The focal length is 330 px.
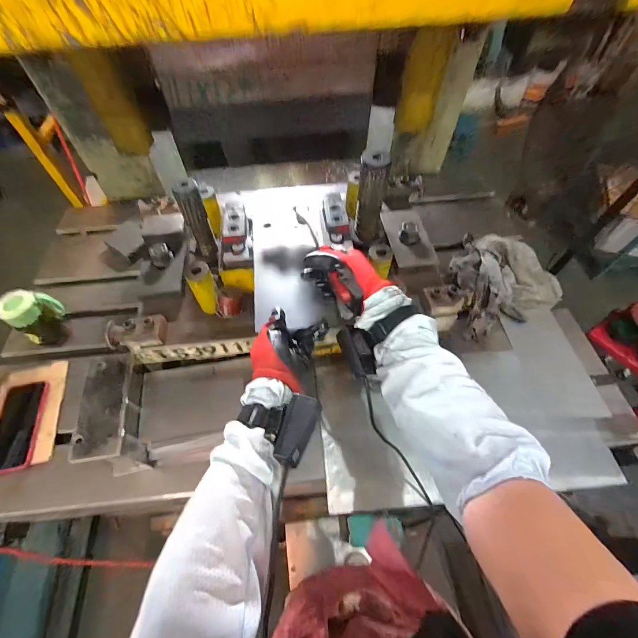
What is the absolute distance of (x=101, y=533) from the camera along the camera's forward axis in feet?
4.268

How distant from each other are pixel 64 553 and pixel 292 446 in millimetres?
1476

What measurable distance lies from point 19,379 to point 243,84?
0.718 meters

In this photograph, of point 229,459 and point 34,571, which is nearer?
point 229,459

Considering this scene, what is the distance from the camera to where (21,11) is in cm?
11.0

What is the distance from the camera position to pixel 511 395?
2.207 ft

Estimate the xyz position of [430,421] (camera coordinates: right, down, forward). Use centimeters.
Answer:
(11.0, 10.1, 32.7)

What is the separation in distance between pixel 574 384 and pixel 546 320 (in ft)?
0.466

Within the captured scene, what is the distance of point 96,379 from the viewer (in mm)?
521

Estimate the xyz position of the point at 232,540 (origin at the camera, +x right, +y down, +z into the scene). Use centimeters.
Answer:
(-7.5, 19.2, 28.1)

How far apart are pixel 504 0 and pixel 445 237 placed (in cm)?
90.5

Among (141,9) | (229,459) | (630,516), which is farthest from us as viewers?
(630,516)

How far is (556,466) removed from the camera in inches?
23.69

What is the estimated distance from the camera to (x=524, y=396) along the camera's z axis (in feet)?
2.201

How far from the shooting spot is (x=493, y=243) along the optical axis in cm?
77.6

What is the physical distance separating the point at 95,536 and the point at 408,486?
140.5 cm

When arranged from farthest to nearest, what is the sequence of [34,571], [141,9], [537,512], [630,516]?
[630,516] > [34,571] > [537,512] > [141,9]

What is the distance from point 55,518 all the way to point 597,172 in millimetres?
2556

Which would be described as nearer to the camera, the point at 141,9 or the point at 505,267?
the point at 141,9

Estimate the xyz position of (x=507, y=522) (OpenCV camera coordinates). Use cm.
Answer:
(14.3, 15.5, 25.4)

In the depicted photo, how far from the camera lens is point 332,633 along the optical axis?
43.3cm

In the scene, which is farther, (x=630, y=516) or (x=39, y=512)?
(x=630, y=516)

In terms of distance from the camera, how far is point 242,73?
0.322 metres
